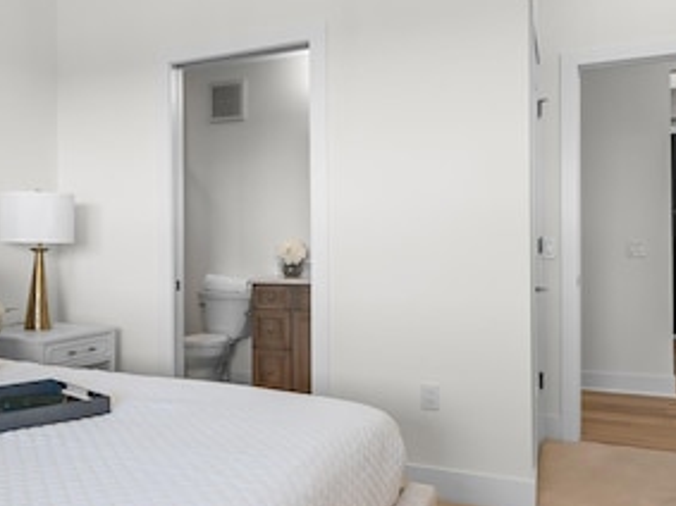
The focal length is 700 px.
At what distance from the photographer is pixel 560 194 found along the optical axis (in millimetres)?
4206

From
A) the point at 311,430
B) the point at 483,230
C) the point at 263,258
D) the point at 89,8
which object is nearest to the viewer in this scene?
the point at 311,430

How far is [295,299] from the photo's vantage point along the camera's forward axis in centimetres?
449

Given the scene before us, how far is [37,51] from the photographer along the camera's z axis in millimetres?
3512

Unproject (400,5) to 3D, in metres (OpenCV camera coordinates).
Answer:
(0.24, -1.07, 3.16)

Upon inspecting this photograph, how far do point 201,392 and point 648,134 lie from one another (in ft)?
14.1

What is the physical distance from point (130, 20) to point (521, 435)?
273 centimetres

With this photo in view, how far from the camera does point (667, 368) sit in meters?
5.39

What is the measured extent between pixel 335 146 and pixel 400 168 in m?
0.31

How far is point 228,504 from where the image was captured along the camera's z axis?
3.84 feet

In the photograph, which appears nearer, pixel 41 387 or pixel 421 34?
pixel 41 387

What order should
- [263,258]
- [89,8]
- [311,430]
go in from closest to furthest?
1. [311,430]
2. [89,8]
3. [263,258]

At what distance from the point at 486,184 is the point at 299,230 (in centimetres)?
232

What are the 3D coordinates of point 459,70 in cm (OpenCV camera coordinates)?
(47, -76, 309)

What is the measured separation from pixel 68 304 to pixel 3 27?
152cm

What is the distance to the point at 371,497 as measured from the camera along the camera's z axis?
174 centimetres

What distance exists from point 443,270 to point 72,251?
1972 mm

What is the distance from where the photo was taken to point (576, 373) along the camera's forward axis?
4.22 m

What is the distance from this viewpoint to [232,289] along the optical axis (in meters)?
4.93

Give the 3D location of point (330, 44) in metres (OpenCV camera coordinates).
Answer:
(-0.06, -0.95, 3.24)

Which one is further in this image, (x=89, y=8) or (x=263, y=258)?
(x=263, y=258)

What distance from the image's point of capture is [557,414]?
166 inches
